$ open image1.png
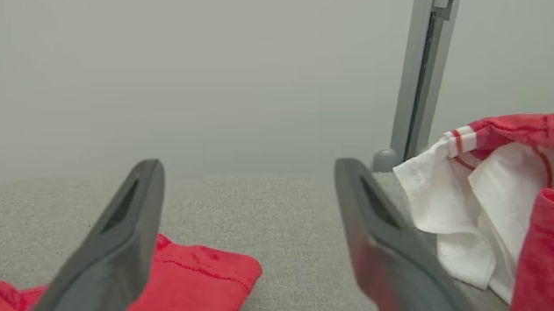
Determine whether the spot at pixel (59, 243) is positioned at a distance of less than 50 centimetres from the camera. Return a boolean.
True
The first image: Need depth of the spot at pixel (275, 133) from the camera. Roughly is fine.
73 centimetres.
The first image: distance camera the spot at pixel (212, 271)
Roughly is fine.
26 centimetres.
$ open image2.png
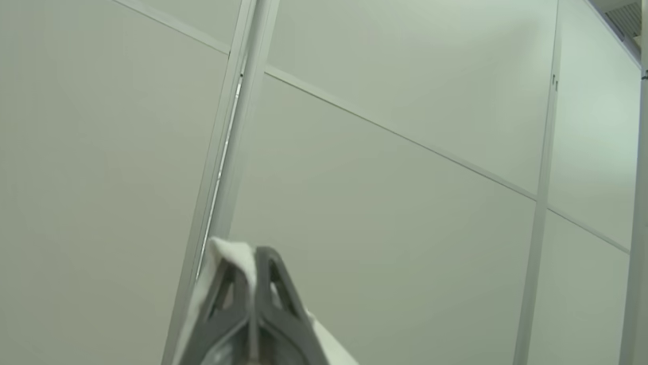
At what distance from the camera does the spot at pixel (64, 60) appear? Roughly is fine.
54 centimetres.
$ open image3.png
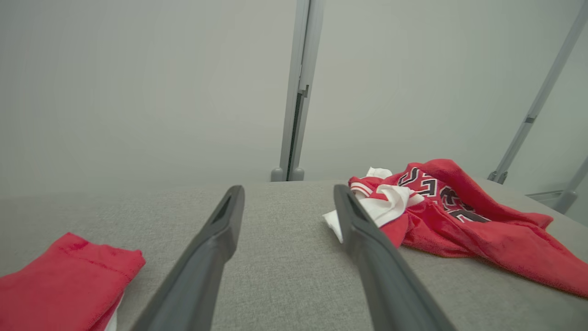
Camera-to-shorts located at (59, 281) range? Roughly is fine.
17 centimetres.
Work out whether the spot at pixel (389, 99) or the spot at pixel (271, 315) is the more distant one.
The spot at pixel (389, 99).
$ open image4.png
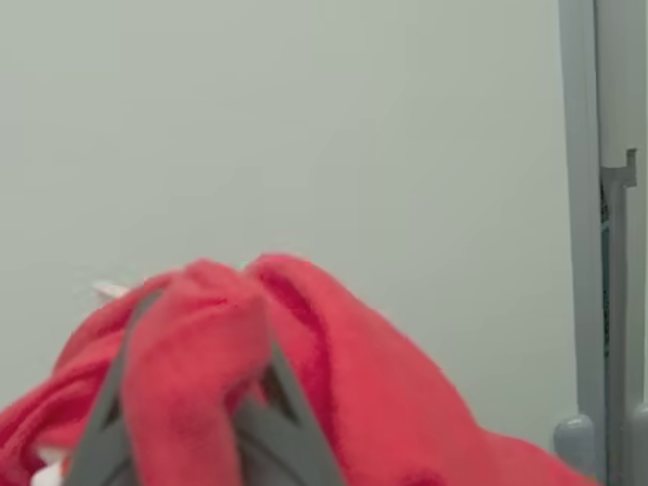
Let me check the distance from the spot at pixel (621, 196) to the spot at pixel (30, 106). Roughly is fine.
52 centimetres.
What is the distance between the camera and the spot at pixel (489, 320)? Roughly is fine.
70 centimetres.
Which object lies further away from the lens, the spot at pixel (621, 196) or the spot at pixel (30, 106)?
The spot at pixel (621, 196).
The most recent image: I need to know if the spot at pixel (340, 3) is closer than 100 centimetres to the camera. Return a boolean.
True
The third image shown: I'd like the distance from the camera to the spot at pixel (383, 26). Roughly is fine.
60 centimetres.
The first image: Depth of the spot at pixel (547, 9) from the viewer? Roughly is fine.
66 centimetres.
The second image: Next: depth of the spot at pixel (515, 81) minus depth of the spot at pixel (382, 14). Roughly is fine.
34 centimetres.
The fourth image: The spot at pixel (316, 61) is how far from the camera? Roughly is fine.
60 centimetres.
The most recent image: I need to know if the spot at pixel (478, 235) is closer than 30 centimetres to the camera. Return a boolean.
False
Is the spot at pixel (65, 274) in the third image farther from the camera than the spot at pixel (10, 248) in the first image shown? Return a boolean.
False
